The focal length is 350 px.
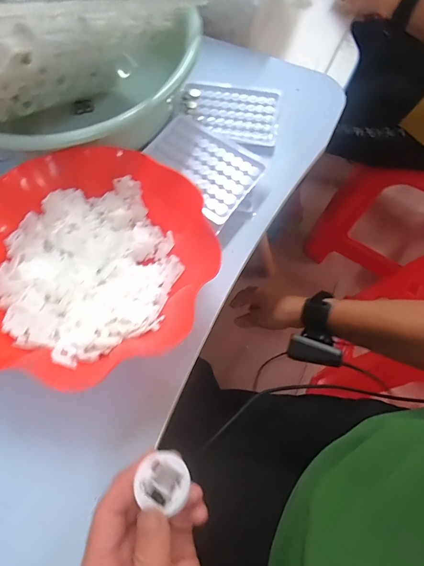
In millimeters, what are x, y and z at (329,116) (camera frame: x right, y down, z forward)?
(146, -208, 441)

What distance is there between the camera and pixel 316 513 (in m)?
0.308

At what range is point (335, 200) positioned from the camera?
89.5 cm

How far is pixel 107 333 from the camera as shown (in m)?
0.302

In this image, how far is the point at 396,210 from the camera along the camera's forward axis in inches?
49.30

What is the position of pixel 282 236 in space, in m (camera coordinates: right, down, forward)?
(0.242, -0.158, 1.211)

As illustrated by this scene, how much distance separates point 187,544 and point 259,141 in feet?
1.327

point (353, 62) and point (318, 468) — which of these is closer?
point (318, 468)

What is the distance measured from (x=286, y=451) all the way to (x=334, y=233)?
0.713 meters

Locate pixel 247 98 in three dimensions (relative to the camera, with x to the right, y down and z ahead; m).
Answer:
(0.046, -0.241, 0.461)

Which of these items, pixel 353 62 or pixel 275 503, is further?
pixel 353 62

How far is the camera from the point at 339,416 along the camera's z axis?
17.71 inches

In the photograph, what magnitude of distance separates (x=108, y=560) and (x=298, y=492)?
232 millimetres

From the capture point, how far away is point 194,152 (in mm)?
403

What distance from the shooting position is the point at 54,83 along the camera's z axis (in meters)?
0.333

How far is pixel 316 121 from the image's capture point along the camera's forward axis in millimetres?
438

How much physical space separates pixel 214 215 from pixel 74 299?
16.2cm

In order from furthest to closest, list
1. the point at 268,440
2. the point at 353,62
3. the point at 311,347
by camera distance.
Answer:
the point at 353,62 → the point at 311,347 → the point at 268,440

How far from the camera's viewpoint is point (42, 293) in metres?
0.313

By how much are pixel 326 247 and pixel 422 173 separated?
0.344 meters

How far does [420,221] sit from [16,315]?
133.1 centimetres

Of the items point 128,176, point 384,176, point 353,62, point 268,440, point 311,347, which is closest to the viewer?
point 128,176

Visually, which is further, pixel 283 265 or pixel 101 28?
pixel 283 265
